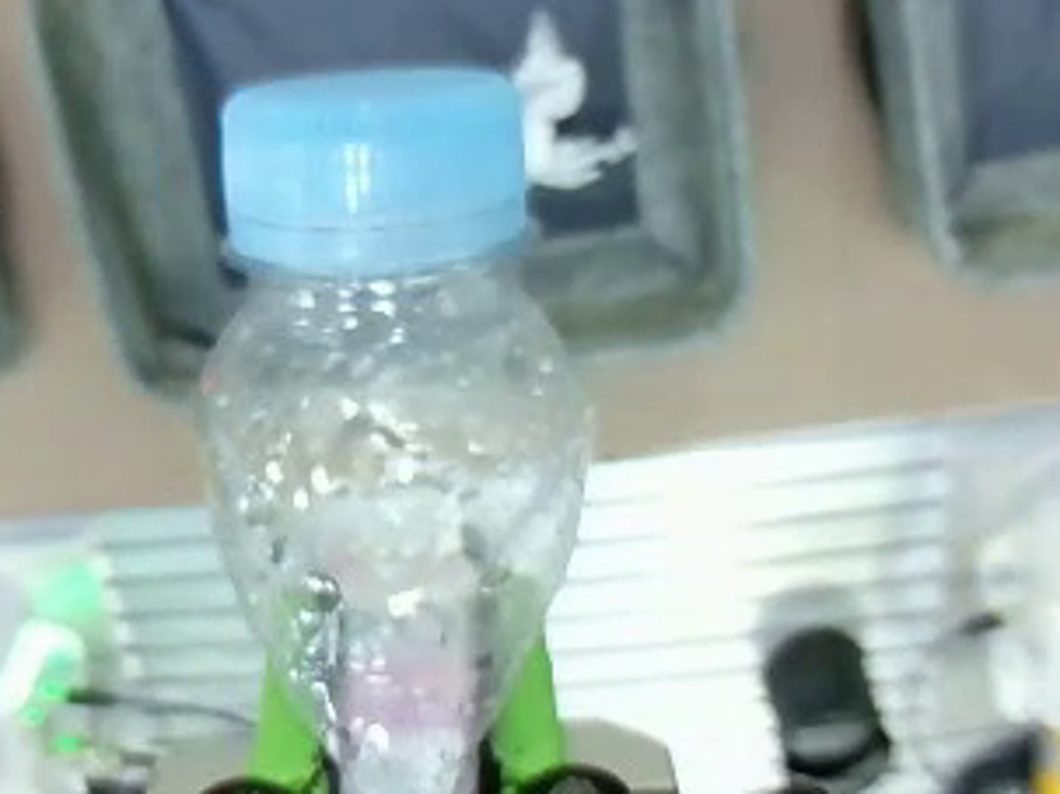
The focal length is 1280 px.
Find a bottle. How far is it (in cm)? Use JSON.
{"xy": [397, 424], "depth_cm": 11.5}
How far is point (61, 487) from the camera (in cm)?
69.4
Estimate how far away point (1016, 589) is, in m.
0.765
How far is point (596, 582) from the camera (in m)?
0.847
